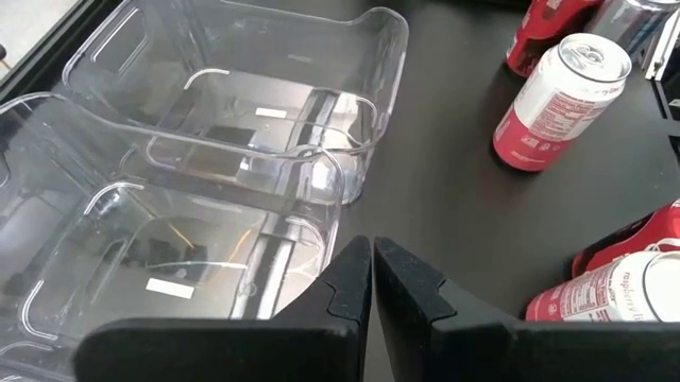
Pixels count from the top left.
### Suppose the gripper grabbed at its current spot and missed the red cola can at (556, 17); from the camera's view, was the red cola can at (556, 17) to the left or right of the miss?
Right.

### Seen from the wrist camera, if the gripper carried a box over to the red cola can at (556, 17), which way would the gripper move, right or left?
Right.

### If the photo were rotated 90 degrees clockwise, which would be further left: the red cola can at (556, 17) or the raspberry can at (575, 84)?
The raspberry can.

